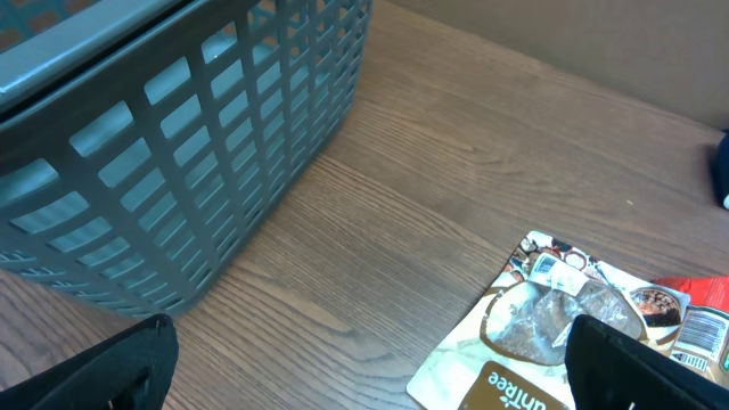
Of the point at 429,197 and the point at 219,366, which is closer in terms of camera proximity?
the point at 219,366

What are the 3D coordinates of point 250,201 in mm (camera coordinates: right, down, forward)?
(-100, -5, 319)

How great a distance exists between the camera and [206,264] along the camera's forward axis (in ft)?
1.006

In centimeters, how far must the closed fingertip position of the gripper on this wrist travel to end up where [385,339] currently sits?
26.4

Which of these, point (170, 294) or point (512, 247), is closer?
point (170, 294)

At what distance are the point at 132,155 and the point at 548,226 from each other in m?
0.411

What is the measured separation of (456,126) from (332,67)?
234 millimetres

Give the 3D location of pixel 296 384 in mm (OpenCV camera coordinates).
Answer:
(-60, 153, 317)

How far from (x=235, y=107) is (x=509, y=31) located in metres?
0.546

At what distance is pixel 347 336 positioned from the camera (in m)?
0.342

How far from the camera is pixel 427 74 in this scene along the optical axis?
0.568m

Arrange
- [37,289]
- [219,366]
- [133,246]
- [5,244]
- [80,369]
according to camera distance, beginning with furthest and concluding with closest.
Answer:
[37,289] > [219,366] > [133,246] > [5,244] > [80,369]

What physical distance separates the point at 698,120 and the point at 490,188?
382 millimetres

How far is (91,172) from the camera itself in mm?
164

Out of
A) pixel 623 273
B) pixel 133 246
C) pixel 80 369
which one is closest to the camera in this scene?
pixel 80 369

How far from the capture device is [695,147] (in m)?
0.522

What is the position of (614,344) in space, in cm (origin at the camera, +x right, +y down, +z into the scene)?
(5.0, 2.8, 7.4)

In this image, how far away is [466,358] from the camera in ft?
1.057

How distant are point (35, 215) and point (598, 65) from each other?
701mm

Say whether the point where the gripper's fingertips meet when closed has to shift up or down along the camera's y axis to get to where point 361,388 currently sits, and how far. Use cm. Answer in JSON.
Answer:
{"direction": "down", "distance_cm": 12.4}

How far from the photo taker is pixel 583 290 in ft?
1.125

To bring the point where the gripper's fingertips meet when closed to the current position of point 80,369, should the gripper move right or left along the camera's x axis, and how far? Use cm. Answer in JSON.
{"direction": "left", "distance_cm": 4.9}

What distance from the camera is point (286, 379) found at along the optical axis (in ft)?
1.044

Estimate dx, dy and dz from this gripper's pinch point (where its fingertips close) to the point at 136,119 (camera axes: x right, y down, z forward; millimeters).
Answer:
(-105, -74, 74)

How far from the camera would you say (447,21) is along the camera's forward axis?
0.659 metres

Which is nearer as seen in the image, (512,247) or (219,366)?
(219,366)

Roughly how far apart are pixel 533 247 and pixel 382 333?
0.192m
